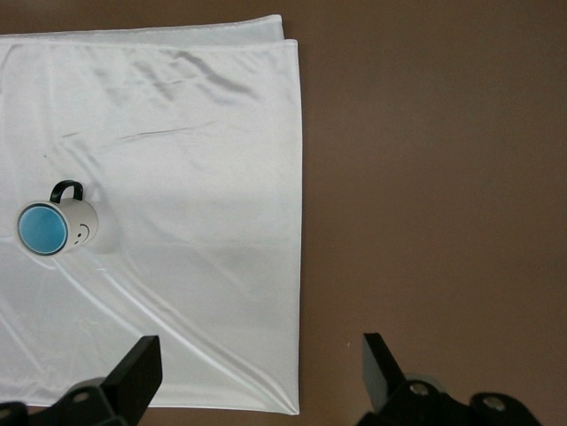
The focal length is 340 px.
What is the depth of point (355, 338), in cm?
63.3
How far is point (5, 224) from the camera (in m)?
0.637
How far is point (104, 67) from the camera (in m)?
0.577
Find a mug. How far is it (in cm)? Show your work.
Location: (56, 225)
Opposite edges: (45, 201), (69, 249)
Size in pixels = sqrt((69 - 45)^2 + (249 - 201)^2) = 54 px
Physical size ≈ 8.3 cm
Distance = focal length * physical size / size in pixels = 340 * 8.3 / 54 = 52.3 cm
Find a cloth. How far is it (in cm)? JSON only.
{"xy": [174, 123], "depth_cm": 58.6}
